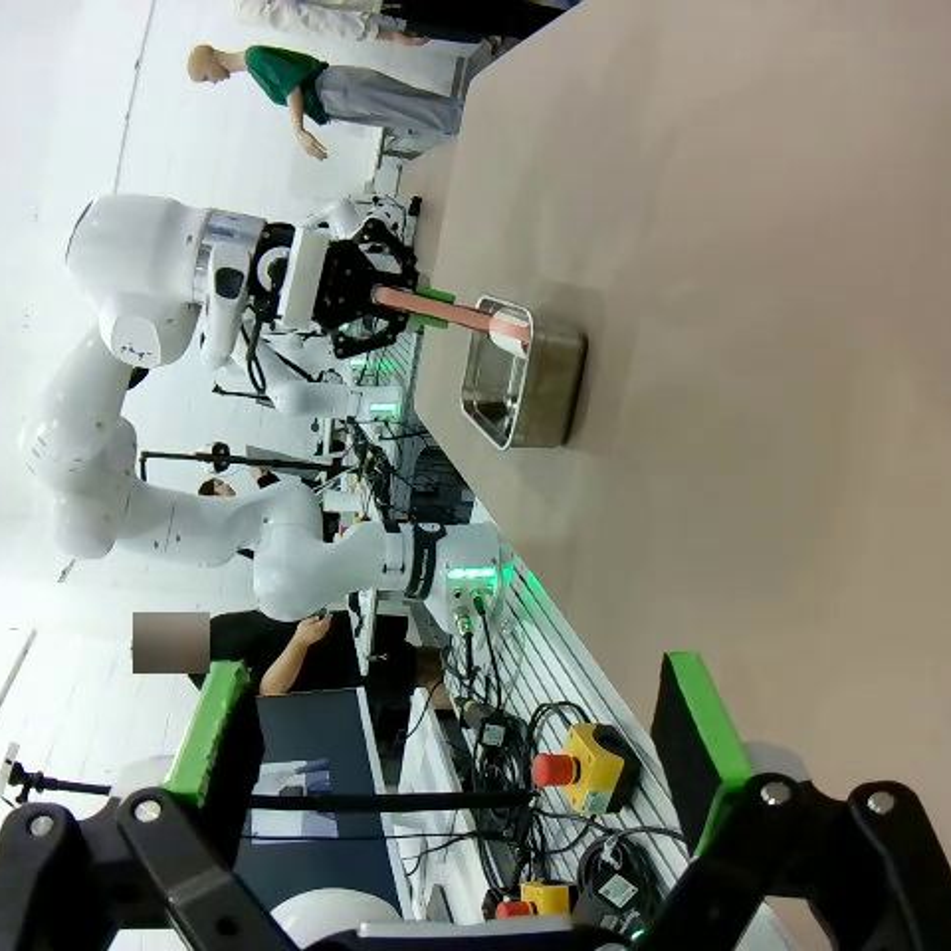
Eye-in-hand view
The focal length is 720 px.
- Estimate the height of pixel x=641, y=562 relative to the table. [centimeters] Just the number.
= 0.0
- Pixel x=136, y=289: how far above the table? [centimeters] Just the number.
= 39.2
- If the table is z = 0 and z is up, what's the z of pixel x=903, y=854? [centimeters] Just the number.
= 18.9
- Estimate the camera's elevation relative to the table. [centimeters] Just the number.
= 27.0
